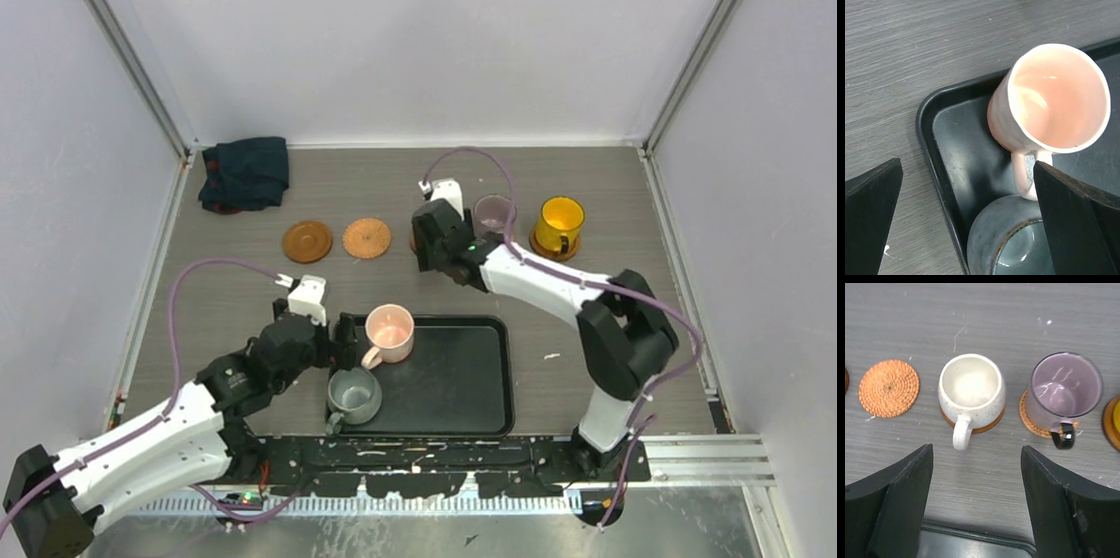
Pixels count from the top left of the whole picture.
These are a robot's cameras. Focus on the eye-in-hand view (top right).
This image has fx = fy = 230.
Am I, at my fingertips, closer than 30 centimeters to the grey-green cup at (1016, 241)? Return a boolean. True
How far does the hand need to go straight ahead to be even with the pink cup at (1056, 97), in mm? Approximately 101 millimeters
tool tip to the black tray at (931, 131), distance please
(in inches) Approximately 4 inches
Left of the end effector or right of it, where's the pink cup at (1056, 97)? Right
